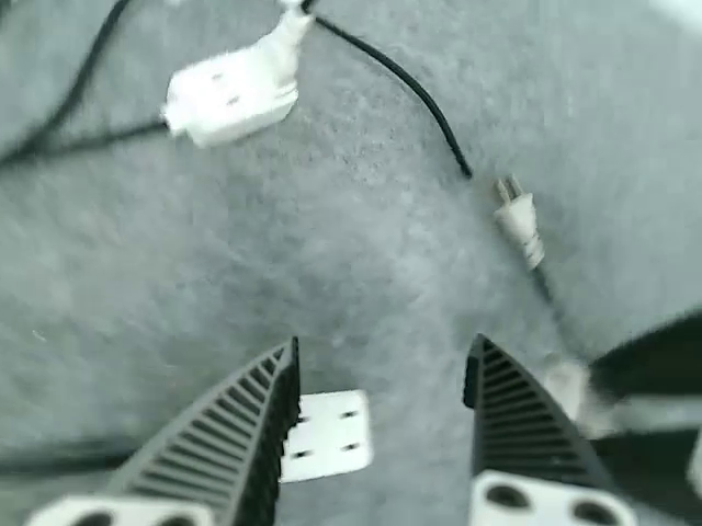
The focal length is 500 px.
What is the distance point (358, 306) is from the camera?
0.656ft

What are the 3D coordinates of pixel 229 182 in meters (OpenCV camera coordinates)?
(-0.040, -0.028, 0.182)

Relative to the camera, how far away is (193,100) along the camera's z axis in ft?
0.57

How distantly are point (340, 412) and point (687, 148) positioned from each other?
0.898 ft

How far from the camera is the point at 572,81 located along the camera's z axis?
10.56 inches

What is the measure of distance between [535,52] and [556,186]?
72mm

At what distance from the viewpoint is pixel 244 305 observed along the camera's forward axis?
17.7cm

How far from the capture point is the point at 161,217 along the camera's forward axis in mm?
168

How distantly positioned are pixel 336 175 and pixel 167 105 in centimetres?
6.8

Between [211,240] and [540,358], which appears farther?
[540,358]

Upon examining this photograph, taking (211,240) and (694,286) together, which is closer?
(211,240)

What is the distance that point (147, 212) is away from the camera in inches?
6.53

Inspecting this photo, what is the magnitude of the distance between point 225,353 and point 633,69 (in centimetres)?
28.3

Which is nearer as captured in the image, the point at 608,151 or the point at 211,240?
the point at 211,240

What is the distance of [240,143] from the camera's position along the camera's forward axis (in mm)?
186

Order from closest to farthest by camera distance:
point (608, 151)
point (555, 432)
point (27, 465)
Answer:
point (555, 432)
point (27, 465)
point (608, 151)

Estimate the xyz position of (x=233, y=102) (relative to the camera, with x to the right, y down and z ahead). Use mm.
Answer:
(-38, -56, 177)

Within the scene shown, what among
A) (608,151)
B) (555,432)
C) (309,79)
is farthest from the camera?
(608,151)

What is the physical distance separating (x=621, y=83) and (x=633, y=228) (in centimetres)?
8.6

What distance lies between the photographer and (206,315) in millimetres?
170

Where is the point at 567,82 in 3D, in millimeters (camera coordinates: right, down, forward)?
(121, -94, 267)

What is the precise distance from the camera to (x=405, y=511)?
0.20 meters

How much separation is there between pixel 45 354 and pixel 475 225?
0.17 metres
